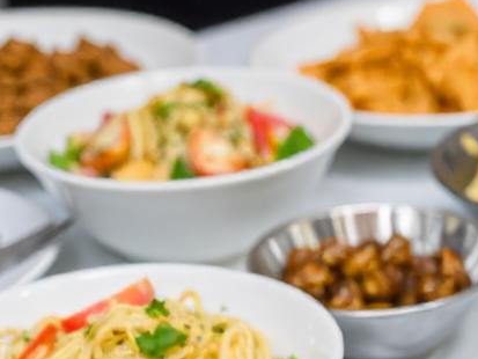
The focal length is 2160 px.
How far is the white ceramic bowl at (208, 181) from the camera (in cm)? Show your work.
Edge pixels: (15, 133), (349, 133)
Actual span ≈ 19.0 cm
Span in the image = 349 - 15 = 334 px
Distance = focal length × actual span / span in the image = 2160 × 19.0 / 334 = 122.9 cm
